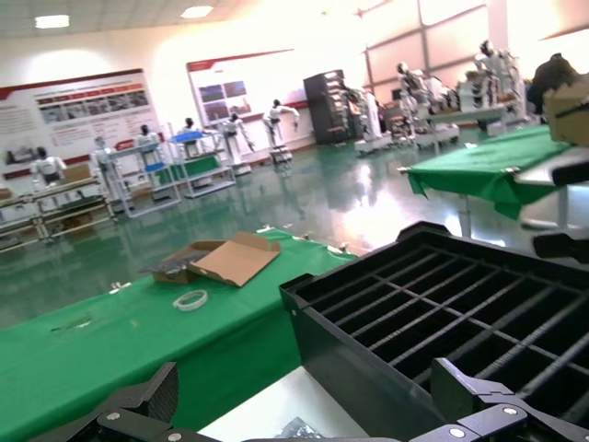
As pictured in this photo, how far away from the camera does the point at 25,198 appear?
5599 millimetres

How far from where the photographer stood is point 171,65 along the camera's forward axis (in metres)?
7.177

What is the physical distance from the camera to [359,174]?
17.877 feet

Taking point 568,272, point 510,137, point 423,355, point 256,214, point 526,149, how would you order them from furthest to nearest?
point 256,214 → point 510,137 → point 526,149 → point 568,272 → point 423,355

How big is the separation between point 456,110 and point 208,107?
4903 millimetres

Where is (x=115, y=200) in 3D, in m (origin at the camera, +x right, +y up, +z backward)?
(-3.139, 0.339, -6.391)

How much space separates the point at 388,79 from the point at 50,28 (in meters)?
6.386

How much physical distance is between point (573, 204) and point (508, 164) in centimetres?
153.6

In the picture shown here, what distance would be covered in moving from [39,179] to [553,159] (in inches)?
269.92

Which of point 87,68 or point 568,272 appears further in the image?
point 87,68

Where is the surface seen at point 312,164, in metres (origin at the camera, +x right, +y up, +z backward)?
(0.395, 1.065, -7.020)

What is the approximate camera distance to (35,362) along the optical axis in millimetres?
891

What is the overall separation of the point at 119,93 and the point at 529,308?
25.075ft

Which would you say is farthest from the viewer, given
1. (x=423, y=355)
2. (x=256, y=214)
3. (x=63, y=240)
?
(x=63, y=240)

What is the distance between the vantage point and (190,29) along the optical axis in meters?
7.301

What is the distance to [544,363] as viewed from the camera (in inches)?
15.07

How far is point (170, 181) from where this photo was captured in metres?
6.496

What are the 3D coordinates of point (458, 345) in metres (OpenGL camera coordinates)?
(0.211, -0.160, -0.455)

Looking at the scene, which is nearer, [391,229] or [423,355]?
[423,355]

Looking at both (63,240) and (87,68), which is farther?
(87,68)

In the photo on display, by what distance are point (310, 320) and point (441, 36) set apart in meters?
7.481

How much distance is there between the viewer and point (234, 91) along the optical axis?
25.233 feet

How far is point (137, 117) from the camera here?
272.22 inches
